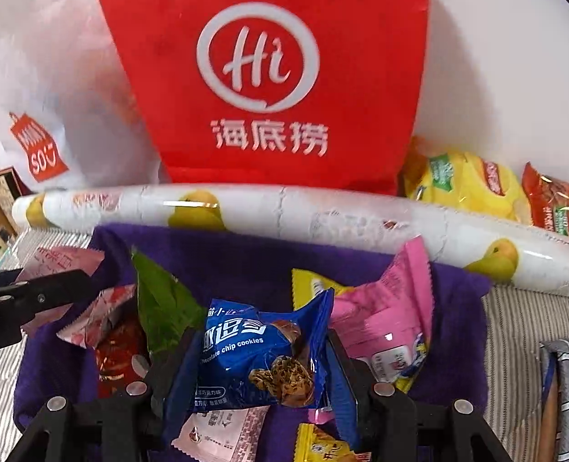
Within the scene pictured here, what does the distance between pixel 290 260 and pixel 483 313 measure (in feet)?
0.498

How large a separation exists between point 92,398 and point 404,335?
0.229 m

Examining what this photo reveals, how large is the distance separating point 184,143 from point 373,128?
0.160 meters

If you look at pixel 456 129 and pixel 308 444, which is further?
pixel 456 129

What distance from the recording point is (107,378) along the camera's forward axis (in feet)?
0.482

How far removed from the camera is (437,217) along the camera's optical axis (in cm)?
18.5

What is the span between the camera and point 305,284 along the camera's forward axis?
0.618 feet

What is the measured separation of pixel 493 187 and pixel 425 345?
20.3 cm

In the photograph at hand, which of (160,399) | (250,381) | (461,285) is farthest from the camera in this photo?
(461,285)

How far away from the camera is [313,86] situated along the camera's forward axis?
171mm

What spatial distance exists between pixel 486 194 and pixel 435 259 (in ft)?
0.383

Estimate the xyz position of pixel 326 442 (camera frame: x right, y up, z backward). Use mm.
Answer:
(28, -120, -126)

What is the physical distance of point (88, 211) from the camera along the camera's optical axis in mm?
230

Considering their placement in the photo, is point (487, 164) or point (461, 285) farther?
point (487, 164)

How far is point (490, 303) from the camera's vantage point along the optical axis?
0.668 feet

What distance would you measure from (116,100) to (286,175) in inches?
7.29

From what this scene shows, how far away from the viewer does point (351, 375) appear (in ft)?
0.253

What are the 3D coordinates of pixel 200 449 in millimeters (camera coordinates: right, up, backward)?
(-49, -131, -124)

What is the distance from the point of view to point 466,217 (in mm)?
183

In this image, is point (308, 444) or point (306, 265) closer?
point (308, 444)

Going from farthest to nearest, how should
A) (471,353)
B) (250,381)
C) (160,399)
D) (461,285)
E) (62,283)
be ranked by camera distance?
1. (461,285)
2. (471,353)
3. (62,283)
4. (250,381)
5. (160,399)

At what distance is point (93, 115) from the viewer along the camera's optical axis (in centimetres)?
20.4

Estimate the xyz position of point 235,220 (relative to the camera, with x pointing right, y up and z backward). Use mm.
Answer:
(-36, 8, -206)
